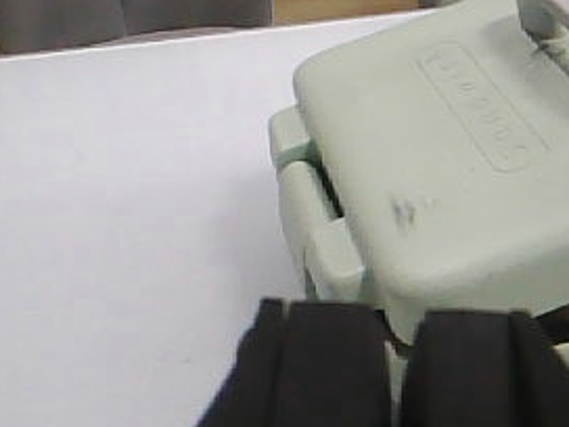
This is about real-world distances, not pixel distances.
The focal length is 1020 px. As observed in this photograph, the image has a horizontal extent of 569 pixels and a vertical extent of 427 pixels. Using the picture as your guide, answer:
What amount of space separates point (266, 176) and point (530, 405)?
61.5 centimetres

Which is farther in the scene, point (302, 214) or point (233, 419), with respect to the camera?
point (302, 214)

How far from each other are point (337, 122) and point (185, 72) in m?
0.368

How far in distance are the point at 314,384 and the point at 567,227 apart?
1.083ft

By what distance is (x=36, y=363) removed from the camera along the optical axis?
55.2 centimetres

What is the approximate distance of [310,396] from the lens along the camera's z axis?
0.319ft

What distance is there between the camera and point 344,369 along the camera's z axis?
3.99 inches

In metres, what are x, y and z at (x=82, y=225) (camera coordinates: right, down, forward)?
(-0.126, 0.006, 0.672)

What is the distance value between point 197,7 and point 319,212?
1.372m

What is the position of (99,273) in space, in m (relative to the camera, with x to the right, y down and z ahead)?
(-0.107, 0.034, 0.622)

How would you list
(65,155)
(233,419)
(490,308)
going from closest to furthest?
(233,419) < (490,308) < (65,155)

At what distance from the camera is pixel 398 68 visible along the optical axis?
560 mm

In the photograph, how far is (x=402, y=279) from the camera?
0.418m

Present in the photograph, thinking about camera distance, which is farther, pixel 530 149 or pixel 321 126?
pixel 321 126

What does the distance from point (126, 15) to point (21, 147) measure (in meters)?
1.075

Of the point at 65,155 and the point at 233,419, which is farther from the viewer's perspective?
the point at 65,155

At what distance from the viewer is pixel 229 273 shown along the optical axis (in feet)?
2.001

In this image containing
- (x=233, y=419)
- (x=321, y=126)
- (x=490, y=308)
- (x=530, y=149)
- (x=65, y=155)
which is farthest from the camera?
(x=65, y=155)

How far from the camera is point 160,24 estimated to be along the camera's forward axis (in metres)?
1.824

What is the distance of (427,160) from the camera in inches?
18.76

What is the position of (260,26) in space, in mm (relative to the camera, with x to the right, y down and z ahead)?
(-43, -326, 1784)

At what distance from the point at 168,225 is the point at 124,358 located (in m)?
0.132

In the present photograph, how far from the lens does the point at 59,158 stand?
29.77 inches
